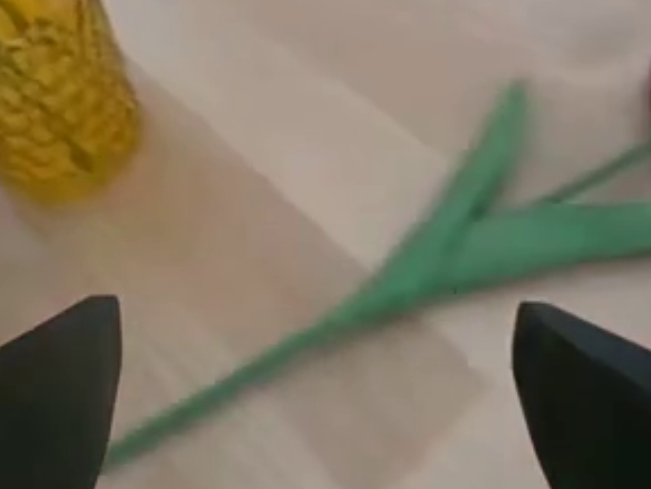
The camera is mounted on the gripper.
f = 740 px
Measured from the camera, the spot at pixel [351, 232] is 23.5cm away.
Measured from the camera, the spot at pixel [563, 148] is 24.0cm away.
Measured from the camera, the spot at pixel [435, 218] is 22.4cm away.
Measured from the camera, the spot at pixel [518, 281] is 21.9cm away.
Measured from the camera, the spot at pixel [396, 259] is 22.0cm away.
Measured from the camera, the spot at pixel [362, 35] is 27.8cm away.
